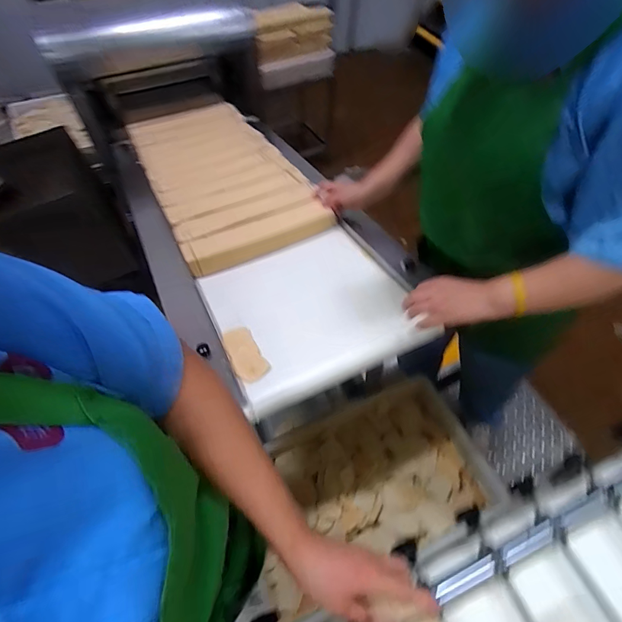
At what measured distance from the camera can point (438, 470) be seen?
1014mm

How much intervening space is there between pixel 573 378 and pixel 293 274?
1738mm

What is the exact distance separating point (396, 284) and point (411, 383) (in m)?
0.445

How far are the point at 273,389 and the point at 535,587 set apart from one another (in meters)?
0.461

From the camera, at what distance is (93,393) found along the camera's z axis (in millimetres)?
257

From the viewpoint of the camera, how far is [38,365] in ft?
0.714

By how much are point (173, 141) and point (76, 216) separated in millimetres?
663

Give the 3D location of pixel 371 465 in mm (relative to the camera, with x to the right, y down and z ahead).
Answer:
(174, 442, 1053)

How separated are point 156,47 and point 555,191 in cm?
131.5

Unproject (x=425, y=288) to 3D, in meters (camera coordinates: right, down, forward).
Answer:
(0.195, -0.038, 0.627)

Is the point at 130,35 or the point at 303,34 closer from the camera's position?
the point at 130,35

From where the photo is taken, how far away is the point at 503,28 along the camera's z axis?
701 millimetres

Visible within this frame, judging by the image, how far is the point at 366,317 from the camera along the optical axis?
2.876ft

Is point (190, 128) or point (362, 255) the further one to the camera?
point (190, 128)

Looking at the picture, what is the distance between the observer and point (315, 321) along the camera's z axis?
90.7cm

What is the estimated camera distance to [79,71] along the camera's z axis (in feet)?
3.864

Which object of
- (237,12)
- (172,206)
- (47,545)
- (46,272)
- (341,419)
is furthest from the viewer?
(237,12)

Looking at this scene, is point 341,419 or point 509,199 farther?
point 341,419

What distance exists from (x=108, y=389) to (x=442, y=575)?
444 millimetres

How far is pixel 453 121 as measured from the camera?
69.9cm

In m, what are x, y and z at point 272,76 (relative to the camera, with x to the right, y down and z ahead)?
(-0.218, -1.339, 2.097)

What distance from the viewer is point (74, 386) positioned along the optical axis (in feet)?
0.773

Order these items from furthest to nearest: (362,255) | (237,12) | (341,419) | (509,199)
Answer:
(237,12) → (341,419) → (362,255) → (509,199)
